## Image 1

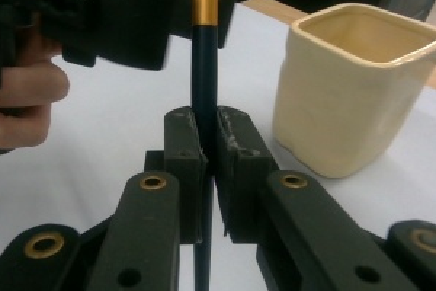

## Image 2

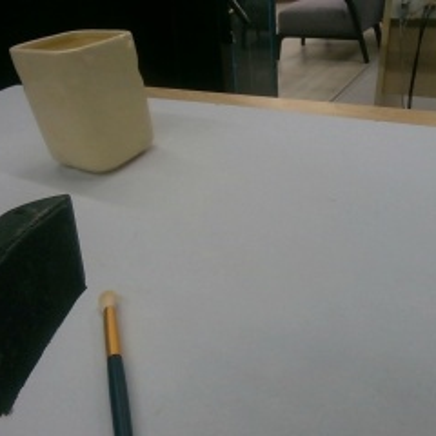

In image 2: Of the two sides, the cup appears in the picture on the left.
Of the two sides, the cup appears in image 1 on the right.
